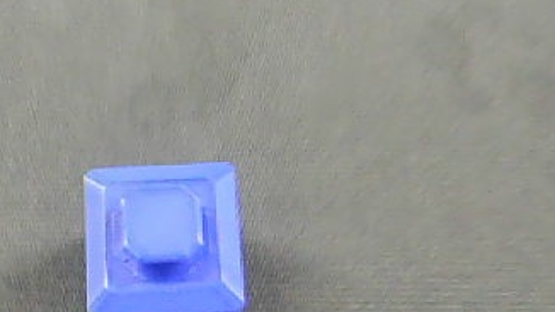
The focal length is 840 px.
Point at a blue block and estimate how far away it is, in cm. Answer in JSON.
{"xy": [162, 224], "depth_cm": 23.9}
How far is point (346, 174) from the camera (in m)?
0.335
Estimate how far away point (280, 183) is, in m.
0.334
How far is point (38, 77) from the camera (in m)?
0.346
